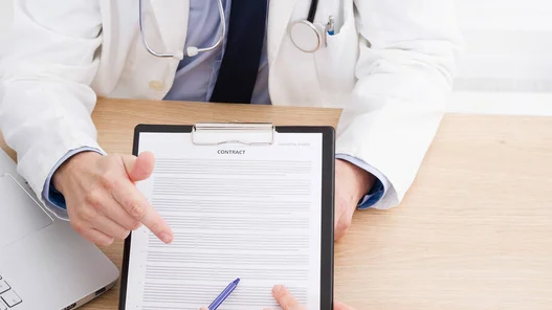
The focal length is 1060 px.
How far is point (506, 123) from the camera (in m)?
1.402
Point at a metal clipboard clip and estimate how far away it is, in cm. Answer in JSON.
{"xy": [233, 134], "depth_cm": 122.6}
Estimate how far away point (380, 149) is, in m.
1.314
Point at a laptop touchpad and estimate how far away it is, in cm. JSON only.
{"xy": [3, 211], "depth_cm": 127.4}
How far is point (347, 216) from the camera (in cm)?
126.4
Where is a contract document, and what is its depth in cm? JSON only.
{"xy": [222, 236], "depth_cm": 119.6}
